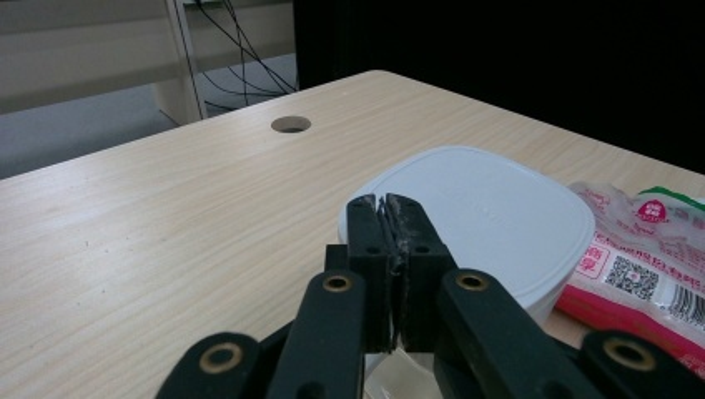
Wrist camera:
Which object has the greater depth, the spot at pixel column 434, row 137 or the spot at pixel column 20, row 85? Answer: I'd go with the spot at pixel column 20, row 85.
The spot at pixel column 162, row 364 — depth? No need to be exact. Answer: It's about 20cm away.
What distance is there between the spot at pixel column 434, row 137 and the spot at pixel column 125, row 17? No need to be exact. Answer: About 134cm.
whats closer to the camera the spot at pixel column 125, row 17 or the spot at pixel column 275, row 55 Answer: The spot at pixel column 125, row 17.
